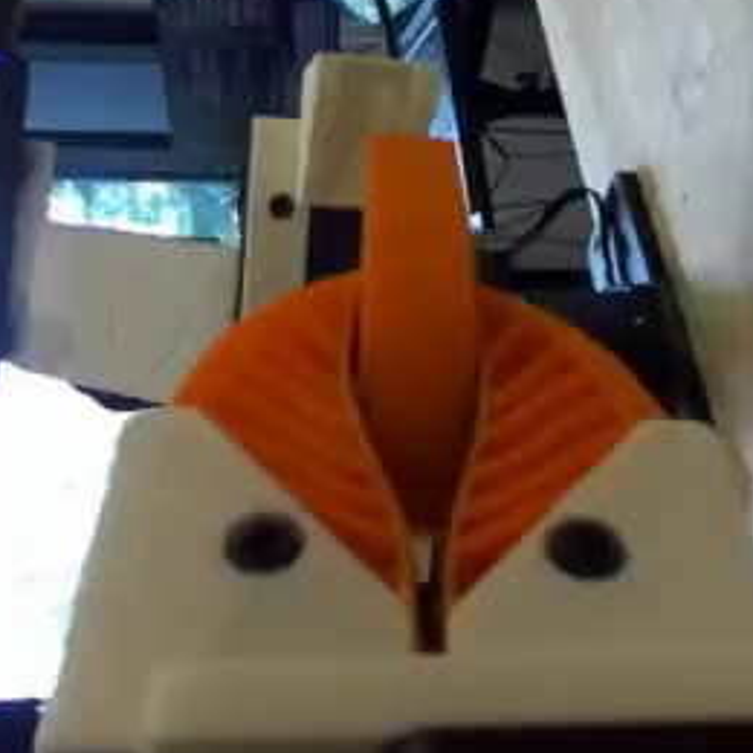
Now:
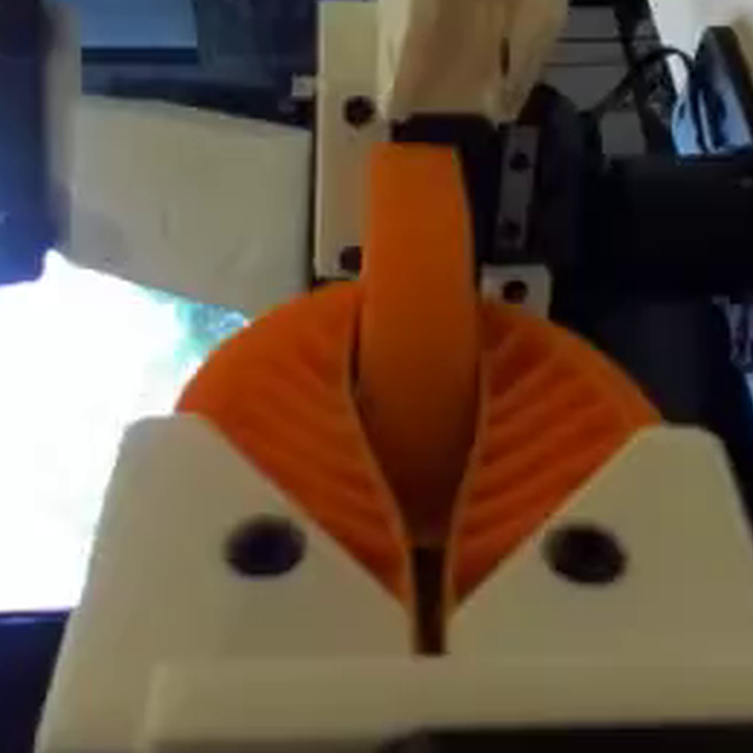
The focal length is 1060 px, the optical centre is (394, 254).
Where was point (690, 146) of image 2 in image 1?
[602, 281]
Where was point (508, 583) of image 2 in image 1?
on the gripper
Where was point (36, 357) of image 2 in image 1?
[0, 440]
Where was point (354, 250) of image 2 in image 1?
hidden
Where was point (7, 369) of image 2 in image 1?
out of view
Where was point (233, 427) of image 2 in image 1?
on the gripper
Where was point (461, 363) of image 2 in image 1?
on the gripper
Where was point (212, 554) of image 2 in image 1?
on the gripper
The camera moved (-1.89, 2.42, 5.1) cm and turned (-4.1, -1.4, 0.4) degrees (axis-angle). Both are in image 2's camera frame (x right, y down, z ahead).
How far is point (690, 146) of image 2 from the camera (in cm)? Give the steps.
Same point in image 1: (602, 281)
Lens distortion: small
With the camera's turn undone = (602, 281) rotated by (4.1, 1.4, -0.4) degrees = (629, 203)
Disparity in x = 629 - 690 = -61 px
Pixels from centre = 629 - 394 = 235 px
Depth = (focal length * move right - pixels from centre * move ahead) / disparity = (1060 * (-1.89) - 235 * 5.1) / (-61) = (-2003.4 - 1198.5) / (-61) = -3201.9 / (-61) = 52.5 cm
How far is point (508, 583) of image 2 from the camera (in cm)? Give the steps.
Same point in image 1: it moves with the camera, so can't triangulate
Depth ≈ 11.0 cm
